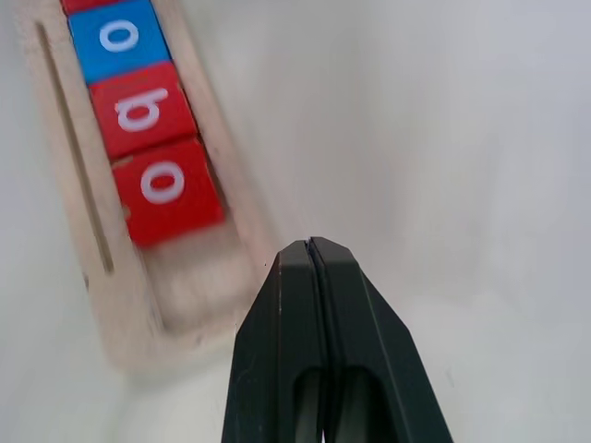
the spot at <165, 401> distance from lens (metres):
0.114
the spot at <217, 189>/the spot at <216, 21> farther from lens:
spot at <216, 21>
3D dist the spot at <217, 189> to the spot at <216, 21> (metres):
0.074
